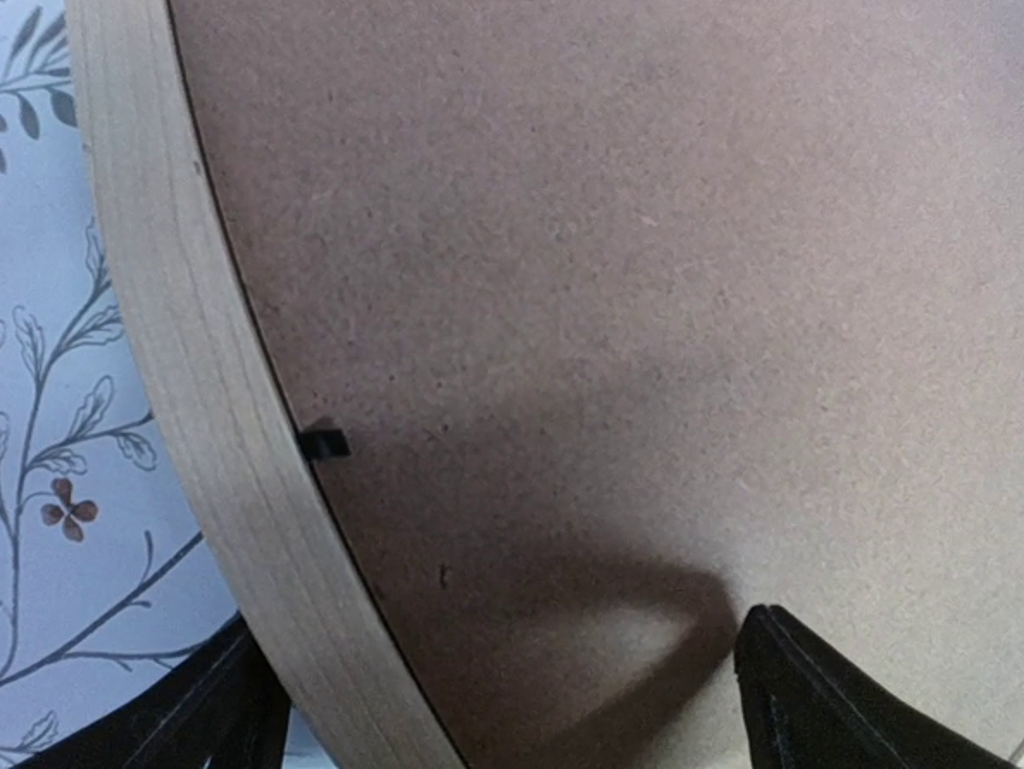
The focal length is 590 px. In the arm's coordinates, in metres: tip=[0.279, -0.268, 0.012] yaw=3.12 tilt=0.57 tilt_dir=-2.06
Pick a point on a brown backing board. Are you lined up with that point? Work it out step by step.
Brown backing board: pixel (659, 252)
Where the gripper would land: (515, 644)
Offset right in the image ≈ 0.026 m
Offset up in the image ≈ 0.069 m
Image right, in the arm's axes = (cos(yaw), sin(yaw)) = (cos(3.12), sin(3.12)) = (-1.000, 0.022)
Image up, in the arm's axes = (-sin(yaw), cos(yaw)) = (-0.022, -1.000)
Move = offset right × image right + offset up × image up = 0.026 × (-1.000, 0.022) + 0.069 × (-0.022, -1.000) = (-0.028, -0.068) m
Goal = tip + move = (0.279, -0.268) + (-0.028, -0.068) = (0.251, -0.336) m
Length of the move = √((-0.028)² + (-0.068)²) = 0.074 m
Lined up (within 0.02 m)? 0.074 ≥ 0.02, so no
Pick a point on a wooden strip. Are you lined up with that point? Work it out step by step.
Wooden strip: pixel (264, 518)
Where the gripper would land: (515, 644)
Offset right in the image ≈ -0.039 m
Offset up in the image ≈ 0.029 m
Image right, in the arm's axes = (cos(yaw), sin(yaw)) = (cos(3.12), sin(3.12)) = (-1.000, 0.022)
Image up, in the arm's axes = (-sin(yaw), cos(yaw)) = (-0.022, -1.000)
Move = offset right × image right + offset up × image up = -0.039 × (-1.000, 0.022) + 0.029 × (-0.022, -1.000) = (0.038, -0.030) m
Goal = tip + move = (0.279, -0.268) + (0.038, -0.030) = (0.317, -0.298) m
Length of the move = √(0.038² + (-0.030)²) = 0.048 m
Lined up (within 0.02 m)? 0.048 ≥ 0.02, so no
